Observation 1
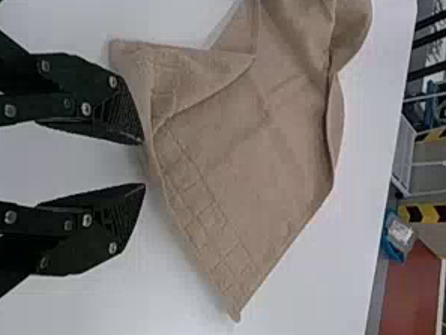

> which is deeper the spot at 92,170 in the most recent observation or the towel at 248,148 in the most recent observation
The towel at 248,148 in the most recent observation.
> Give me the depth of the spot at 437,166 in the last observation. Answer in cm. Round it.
210 cm.
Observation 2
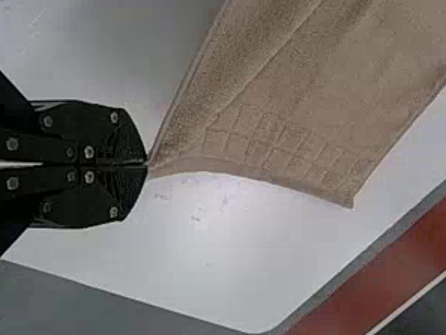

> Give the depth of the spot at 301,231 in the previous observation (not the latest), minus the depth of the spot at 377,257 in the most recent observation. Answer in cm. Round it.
-154 cm.
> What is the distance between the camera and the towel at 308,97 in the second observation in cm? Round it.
32 cm.
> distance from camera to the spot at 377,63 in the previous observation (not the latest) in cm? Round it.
66 cm.
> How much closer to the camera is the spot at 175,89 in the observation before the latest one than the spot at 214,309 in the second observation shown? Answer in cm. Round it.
12 cm.
